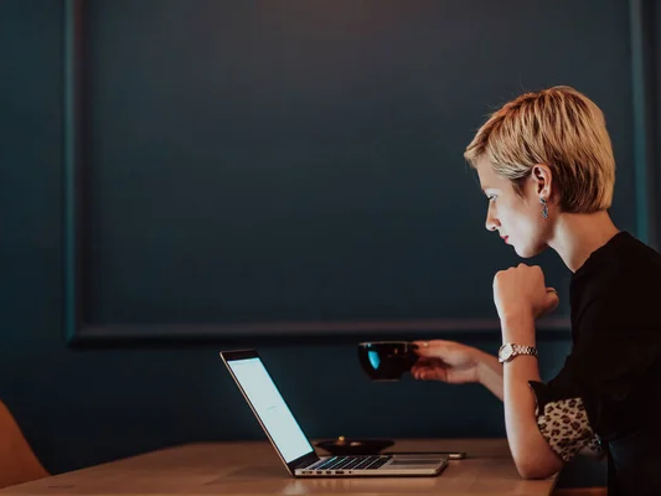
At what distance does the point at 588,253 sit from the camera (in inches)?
70.3

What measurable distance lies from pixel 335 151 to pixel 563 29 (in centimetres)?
67

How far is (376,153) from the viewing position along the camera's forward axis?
2563 mm

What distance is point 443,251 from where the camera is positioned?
2527 mm

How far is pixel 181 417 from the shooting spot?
8.53 feet

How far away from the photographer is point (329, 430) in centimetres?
254

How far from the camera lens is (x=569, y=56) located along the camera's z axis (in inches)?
99.2

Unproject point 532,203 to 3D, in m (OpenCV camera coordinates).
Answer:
(0.37, -0.08, 1.79)

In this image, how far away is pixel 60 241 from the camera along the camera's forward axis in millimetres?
2664

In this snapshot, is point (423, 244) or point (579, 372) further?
point (423, 244)

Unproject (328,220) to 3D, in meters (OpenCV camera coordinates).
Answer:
(-0.01, -0.07, 2.57)

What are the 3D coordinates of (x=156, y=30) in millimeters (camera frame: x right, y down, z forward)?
(-473, -593, 2662)

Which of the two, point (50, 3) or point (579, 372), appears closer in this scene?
point (579, 372)

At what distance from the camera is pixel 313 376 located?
2.55 metres

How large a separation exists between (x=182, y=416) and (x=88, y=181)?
683mm

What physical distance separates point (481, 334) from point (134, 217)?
975mm

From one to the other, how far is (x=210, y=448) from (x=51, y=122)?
3.33 feet

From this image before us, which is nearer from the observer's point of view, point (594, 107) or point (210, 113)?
point (594, 107)

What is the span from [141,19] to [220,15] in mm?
217

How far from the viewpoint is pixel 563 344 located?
247 centimetres

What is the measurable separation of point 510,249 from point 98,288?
1.10 m
